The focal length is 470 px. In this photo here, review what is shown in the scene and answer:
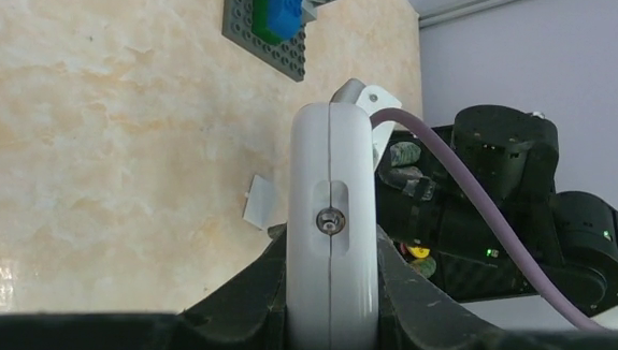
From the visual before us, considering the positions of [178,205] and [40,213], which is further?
[178,205]

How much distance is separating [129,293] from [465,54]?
0.859 meters

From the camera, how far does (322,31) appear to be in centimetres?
62.6

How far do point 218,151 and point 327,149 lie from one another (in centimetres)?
35.3

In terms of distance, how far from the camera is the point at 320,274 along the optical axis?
0.288 ft

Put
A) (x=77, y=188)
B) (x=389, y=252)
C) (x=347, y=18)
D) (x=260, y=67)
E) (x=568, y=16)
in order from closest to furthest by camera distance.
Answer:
(x=389, y=252) → (x=77, y=188) → (x=260, y=67) → (x=347, y=18) → (x=568, y=16)

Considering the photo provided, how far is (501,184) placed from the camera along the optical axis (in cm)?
30.3

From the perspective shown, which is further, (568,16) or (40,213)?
(568,16)

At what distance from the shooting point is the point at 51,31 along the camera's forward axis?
0.317 metres

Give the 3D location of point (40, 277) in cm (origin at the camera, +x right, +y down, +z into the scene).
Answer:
(-16.5, 6.3, 29.3)

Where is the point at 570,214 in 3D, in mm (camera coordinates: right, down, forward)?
(189, 28, 325)

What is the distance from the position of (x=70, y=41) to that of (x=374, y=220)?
0.312 meters

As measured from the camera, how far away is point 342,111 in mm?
95

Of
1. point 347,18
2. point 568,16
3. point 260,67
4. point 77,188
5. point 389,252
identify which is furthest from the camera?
point 568,16

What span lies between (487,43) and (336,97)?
761 mm

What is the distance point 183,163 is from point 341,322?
33.4cm

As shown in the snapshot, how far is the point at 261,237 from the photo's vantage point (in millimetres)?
471

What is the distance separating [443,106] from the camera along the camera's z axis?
3.190 feet

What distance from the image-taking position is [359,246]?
0.290ft

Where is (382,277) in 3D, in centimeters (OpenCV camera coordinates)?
(1.6, 2.3, 10.3)

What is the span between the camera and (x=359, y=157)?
0.092 metres

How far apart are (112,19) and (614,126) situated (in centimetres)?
81.3

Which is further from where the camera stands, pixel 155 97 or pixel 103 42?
pixel 155 97
